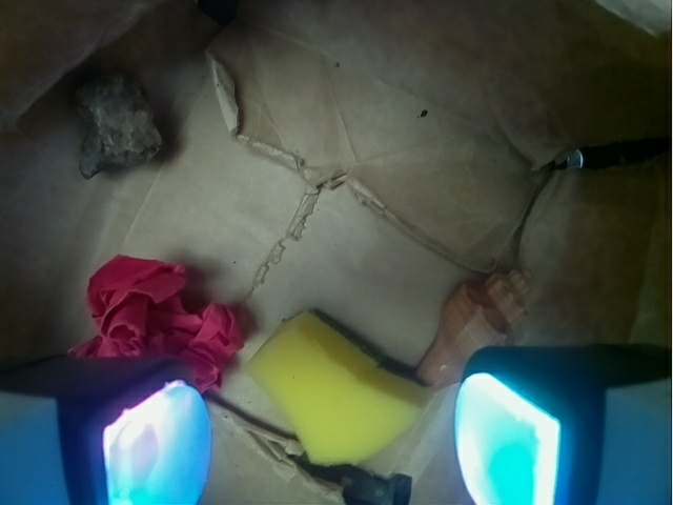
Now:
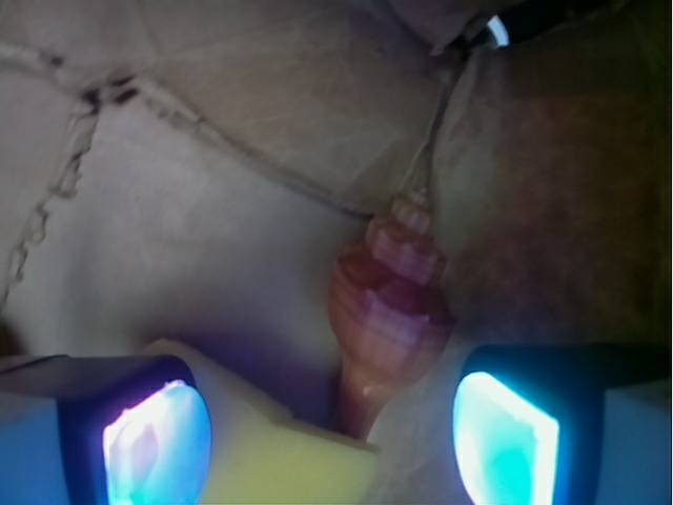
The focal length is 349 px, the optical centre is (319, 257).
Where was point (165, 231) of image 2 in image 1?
[349, 265]
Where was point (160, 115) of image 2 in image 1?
[354, 197]
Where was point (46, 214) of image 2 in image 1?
[283, 247]
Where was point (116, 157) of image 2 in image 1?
[326, 219]
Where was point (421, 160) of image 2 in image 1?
[514, 236]
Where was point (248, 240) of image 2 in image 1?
[397, 276]
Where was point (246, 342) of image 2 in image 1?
[388, 338]
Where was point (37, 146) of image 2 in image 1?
[281, 208]
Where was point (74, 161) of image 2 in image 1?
[303, 219]
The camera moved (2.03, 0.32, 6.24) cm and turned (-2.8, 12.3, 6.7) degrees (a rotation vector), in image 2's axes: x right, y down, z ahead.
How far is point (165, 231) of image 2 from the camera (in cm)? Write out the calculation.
Match in image 1: (349, 265)
Lens distortion: small
With the camera's turn undone = (349, 265) rotated by (2.8, -12.3, -6.7) degrees = (274, 249)
Parallax in x = 274 − 165 = 109 px
Pixels from centre = 274 − 319 = -45 px
Depth = (focal length × move right − pixels from centre × move ahead) / parallax = (349 × 2.03 − (-45) × 6.24) / 109 = (708.47 − (-280.8)) / 109 = 989.27 / 109 = 9.1 cm
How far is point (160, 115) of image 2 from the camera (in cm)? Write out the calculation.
Match in image 1: (354, 197)
Lens distortion: small
With the camera's turn undone = (354, 197) rotated by (2.8, -12.3, -6.7) degrees = (271, 180)
Parallax in x = 271 − 160 = 111 px
Pixels from centre = 271 − 319 = -48 px
Depth = (focal length × move right − pixels from centre × move ahead) / parallax = (349 × 2.03 − (-48) × 6.24) / 111 = (708.47 − (-299.52)) / 111 = 1007.99 / 111 = 9.1 cm
